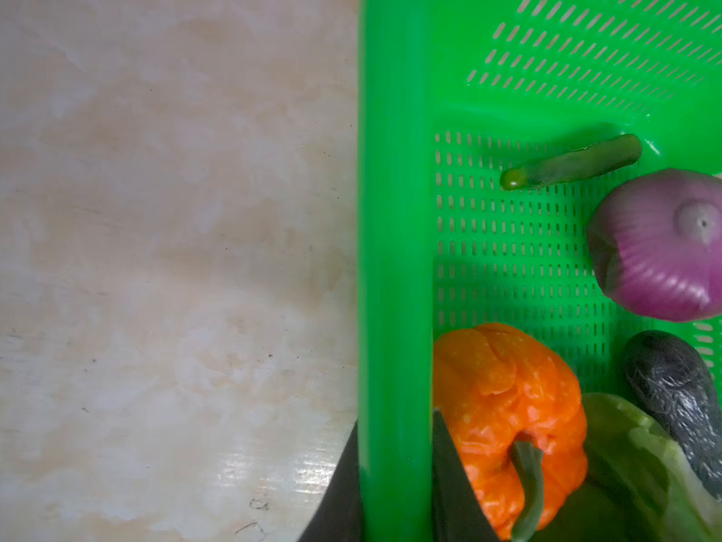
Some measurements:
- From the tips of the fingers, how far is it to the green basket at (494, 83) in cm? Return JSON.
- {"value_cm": 15.8}
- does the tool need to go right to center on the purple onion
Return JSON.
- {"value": true}
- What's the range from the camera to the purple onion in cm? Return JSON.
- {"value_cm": 13.9}
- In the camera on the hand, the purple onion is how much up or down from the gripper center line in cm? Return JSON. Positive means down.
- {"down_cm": -3.4}
